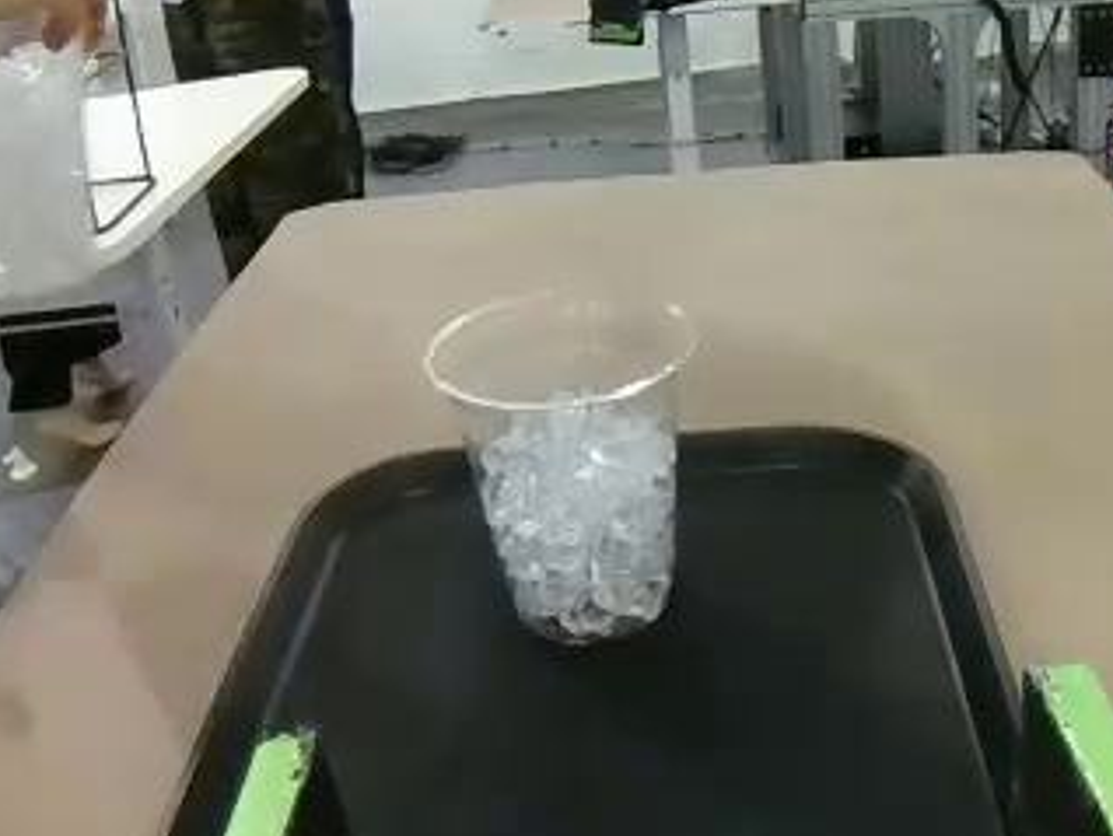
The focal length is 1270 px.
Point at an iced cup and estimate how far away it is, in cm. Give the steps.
Position in the image: (561, 362)
Edge pixels: (538, 632), (566, 298)
Span in pixels = √((566 − 538)² + (632 − 298)²) = 335 px
Real span ≈ 12.1 cm
Distance = focal length × real span ÷ span in pixels = 1270 × 12.1 ÷ 335 = 45.9 cm
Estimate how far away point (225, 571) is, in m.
0.50
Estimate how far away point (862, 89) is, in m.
2.83
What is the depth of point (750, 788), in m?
0.37
